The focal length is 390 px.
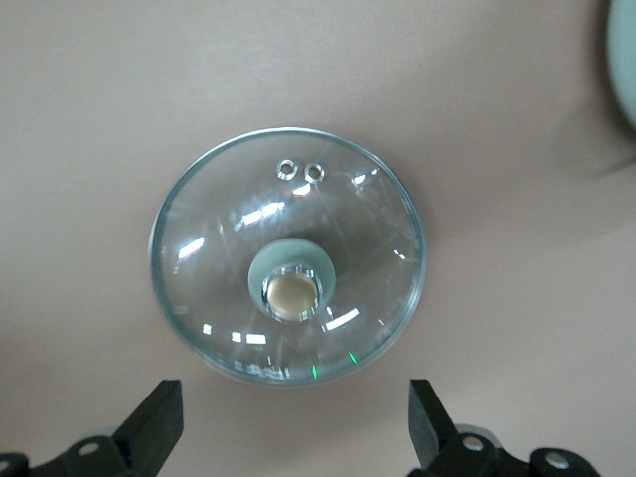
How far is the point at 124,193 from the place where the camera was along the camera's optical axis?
0.31 meters

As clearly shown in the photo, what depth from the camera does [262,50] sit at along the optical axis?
290mm

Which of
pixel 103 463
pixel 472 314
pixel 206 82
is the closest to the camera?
pixel 103 463

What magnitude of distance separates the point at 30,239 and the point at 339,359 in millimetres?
288

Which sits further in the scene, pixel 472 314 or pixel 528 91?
pixel 472 314

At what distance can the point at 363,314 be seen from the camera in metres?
0.36

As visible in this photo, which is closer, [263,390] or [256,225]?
[256,225]

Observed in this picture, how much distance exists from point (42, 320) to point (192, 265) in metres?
0.14

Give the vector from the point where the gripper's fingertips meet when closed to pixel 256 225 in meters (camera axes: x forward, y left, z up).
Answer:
(0.165, 0.044, 0.077)

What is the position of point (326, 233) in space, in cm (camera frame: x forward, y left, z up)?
(33.7, -0.5, 0.9)

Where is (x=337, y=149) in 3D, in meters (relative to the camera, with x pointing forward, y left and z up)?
(0.317, -0.013, 0.077)

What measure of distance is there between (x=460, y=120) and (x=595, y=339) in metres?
0.28

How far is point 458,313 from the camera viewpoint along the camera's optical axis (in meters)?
0.37

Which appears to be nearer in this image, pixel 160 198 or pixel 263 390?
pixel 160 198

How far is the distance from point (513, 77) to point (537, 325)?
0.784 ft

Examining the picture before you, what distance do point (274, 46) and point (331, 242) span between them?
163 mm

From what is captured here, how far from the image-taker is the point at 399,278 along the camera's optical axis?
356 mm

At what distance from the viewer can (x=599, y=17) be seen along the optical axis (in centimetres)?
30.4

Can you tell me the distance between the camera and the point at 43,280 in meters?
0.33

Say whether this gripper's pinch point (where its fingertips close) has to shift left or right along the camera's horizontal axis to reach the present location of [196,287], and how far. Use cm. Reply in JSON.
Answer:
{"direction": "left", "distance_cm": 10.0}

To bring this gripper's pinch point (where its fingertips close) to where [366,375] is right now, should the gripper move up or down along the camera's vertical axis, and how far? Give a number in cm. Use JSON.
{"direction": "down", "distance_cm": 7.0}

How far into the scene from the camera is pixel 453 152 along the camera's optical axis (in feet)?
1.07

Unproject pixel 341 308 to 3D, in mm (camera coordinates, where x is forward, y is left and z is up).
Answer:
(359, -19, -61)

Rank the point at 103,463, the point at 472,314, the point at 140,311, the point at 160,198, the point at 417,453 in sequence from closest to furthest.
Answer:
1. the point at 103,463
2. the point at 417,453
3. the point at 160,198
4. the point at 140,311
5. the point at 472,314

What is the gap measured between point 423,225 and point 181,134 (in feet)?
0.71

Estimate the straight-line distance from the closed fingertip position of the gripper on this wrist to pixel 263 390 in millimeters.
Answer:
236

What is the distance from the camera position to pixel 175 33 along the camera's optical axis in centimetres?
28.1
